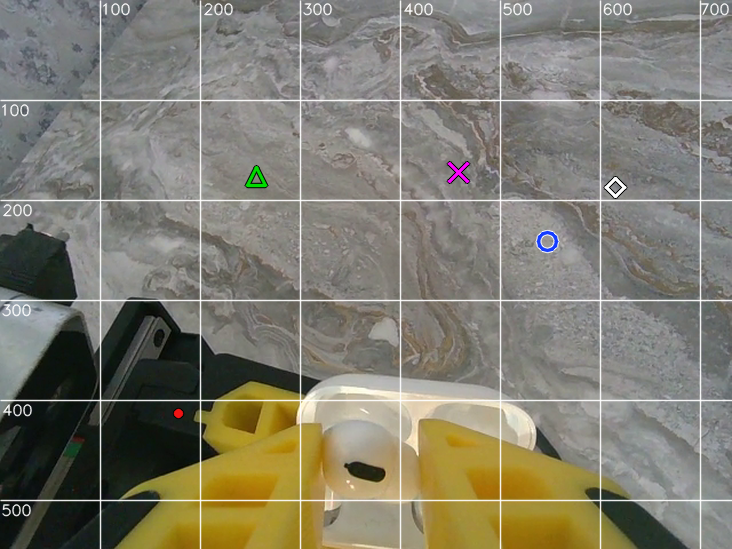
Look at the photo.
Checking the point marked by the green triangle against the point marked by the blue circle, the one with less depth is the point marked by the blue circle.
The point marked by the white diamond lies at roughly 29 centimetres from the camera.
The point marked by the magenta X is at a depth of 34 centimetres.
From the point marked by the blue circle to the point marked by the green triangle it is 25 centimetres.
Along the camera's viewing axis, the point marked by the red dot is 12 centimetres out.
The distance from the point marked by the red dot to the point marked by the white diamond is 29 centimetres.
